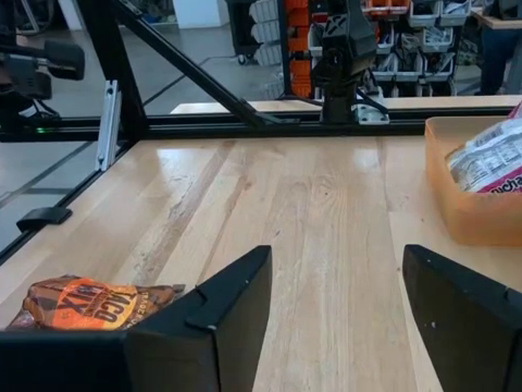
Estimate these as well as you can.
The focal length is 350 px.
Is the gap between the fingertips and the orange bin @ <488, 218> smaller than 22 cm?
No.
How far should I advance the hand so its fingertips are level with the brown packet (centimeters)? Tell me briefly.
Around 14.6 cm forward.
Which side of the fingers is the brown packet on, and how far over (centimeters)? Tell me briefly.
About 20.7 cm to the left, I think.
